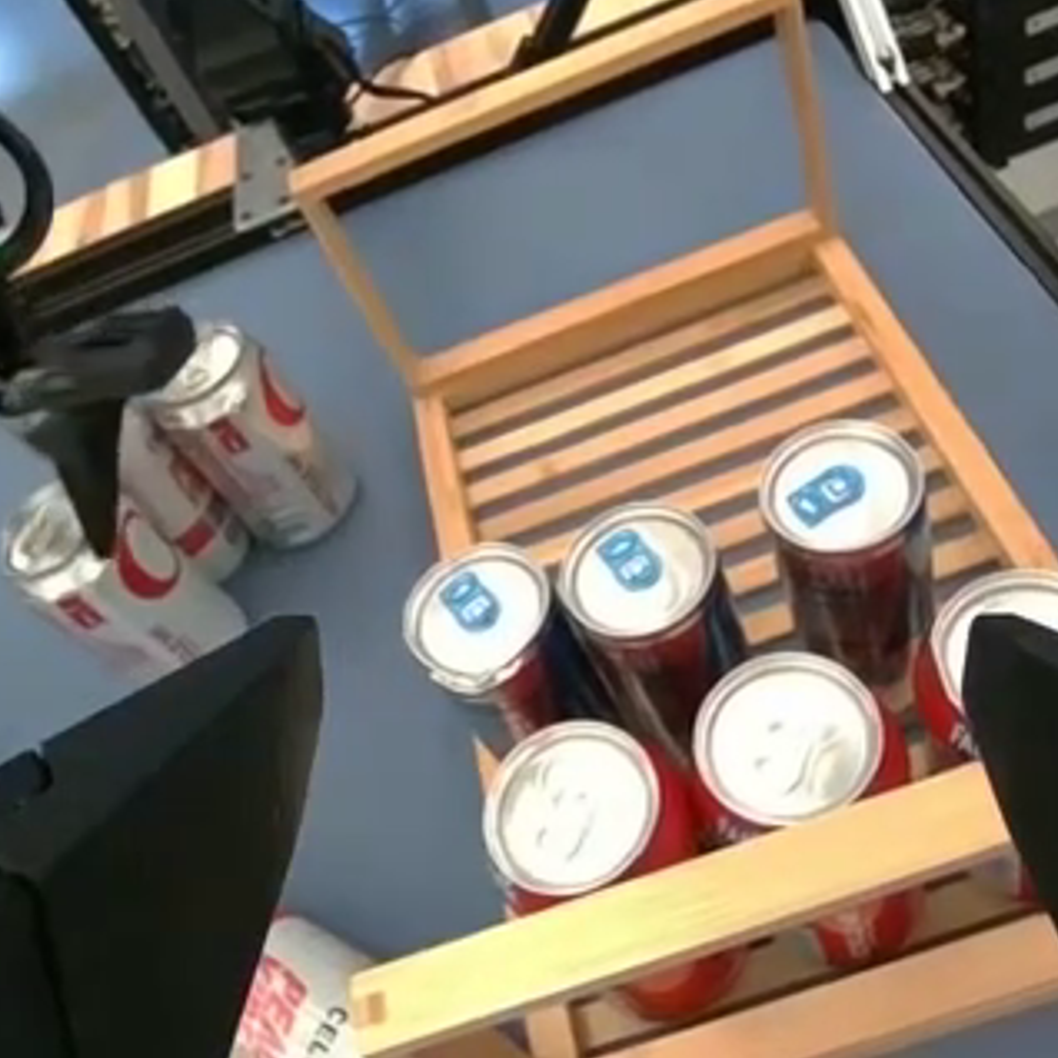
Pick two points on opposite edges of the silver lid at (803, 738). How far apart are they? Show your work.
Physical size ≈ 5.3 cm
Edges: (697, 738), (883, 738)
Size in pixels = 883 - 697 = 186 px
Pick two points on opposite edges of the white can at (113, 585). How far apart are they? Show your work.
Physical size ≈ 6.1 cm
Edges: (68, 631), (162, 537)
Size in pixels = sqrt((162 - 68)^2 + (631 - 537)^2) = 133 px
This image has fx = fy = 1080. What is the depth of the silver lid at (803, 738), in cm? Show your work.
Depth = focal length * physical size / size in pixels = 1080 * 5.3 / 186 = 30.8 cm
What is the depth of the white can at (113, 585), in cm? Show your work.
Depth = focal length * physical size / size in pixels = 1080 * 6.1 / 133 = 49.5 cm
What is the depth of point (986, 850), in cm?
24.4
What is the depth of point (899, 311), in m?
0.583
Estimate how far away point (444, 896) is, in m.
0.451
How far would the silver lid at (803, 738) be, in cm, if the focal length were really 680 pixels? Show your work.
Depth = focal length * physical size / size in pixels = 680 * 5.3 / 186 = 19.4 cm
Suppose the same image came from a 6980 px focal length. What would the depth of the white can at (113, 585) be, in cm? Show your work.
Depth = focal length * physical size / size in pixels = 6980 * 6.1 / 133 = 320.1 cm
